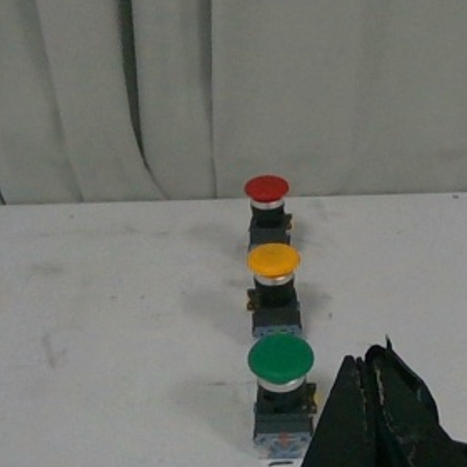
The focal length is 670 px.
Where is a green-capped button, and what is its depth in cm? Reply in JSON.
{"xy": [281, 357], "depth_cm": 38.2}
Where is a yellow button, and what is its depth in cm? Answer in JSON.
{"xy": [274, 261], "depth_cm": 47.3}
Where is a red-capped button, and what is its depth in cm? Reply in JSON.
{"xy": [262, 187], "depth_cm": 56.9}
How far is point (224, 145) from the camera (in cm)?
66.3
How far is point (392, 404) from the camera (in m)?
0.09
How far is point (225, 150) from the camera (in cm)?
66.8
